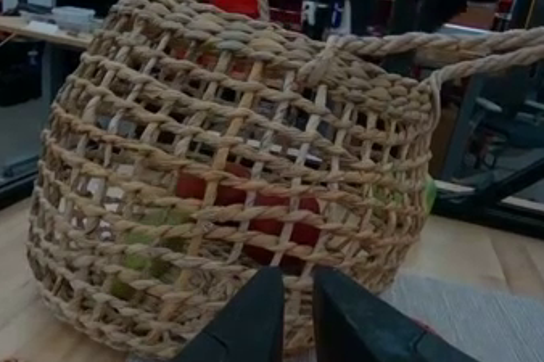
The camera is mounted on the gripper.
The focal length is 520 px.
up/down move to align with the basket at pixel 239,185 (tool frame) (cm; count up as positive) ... -2.9
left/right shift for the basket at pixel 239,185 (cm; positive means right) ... -2.1
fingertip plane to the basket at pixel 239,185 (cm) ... 16.5
